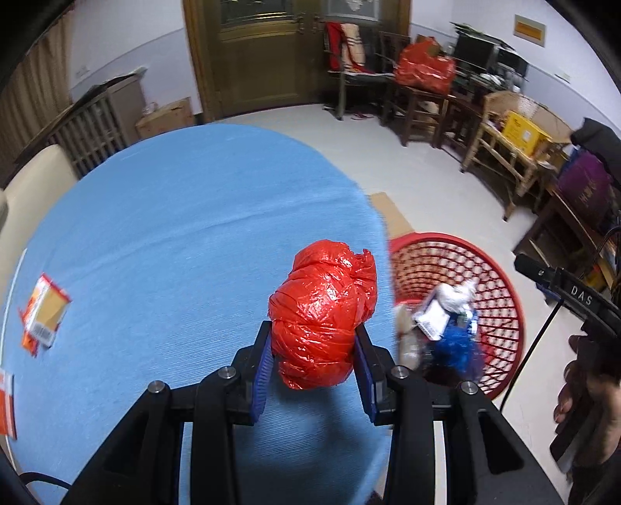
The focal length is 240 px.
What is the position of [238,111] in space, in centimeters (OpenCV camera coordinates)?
(-74.1, -165.5, 207.0)

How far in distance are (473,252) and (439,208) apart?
106.2 cm

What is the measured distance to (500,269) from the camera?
0.864 ft

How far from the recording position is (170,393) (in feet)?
0.213

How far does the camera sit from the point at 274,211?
26.8 cm

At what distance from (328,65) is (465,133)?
147.5 cm

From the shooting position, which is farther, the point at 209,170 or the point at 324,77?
the point at 324,77

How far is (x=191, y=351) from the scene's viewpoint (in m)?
0.179

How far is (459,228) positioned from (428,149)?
90.6 centimetres

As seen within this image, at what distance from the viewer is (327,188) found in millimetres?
291

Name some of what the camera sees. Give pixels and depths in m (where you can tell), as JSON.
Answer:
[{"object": "round worktop", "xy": [175, 233], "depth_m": 0.262}, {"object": "red crumpled plastic bag", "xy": [324, 315], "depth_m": 0.099}, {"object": "orange carton", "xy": [45, 311]}]

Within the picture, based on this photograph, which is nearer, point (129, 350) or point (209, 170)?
point (129, 350)

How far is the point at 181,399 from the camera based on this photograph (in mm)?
65

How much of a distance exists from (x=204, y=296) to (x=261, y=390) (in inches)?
6.07

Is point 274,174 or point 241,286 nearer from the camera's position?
point 241,286

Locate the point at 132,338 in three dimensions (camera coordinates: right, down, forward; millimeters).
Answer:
(-178, 73, 186)

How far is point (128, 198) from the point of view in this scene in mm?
321

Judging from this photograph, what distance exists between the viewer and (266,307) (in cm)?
19.6
